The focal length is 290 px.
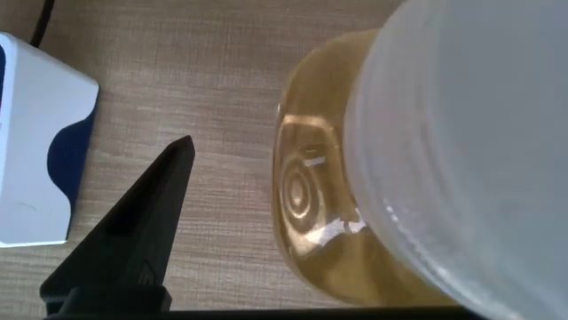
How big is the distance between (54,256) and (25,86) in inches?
3.97

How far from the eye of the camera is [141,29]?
0.634ft

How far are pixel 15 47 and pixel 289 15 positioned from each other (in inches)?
6.19

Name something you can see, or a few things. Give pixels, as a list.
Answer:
- white cap (461, 133)

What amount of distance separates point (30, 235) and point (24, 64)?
0.096 metres

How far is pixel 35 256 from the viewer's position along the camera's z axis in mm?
174

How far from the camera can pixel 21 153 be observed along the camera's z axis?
0.159m

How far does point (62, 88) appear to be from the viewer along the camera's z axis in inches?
6.90

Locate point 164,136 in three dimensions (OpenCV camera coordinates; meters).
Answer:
(-0.075, -0.014, 0.185)

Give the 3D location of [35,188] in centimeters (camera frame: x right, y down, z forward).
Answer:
(-14.3, 1.8, 16.7)

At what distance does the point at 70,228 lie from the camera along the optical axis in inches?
7.25

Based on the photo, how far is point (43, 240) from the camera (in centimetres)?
17.4

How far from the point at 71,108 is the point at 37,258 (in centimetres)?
9.3

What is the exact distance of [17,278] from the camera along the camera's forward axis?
6.69 inches

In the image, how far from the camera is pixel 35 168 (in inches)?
6.55
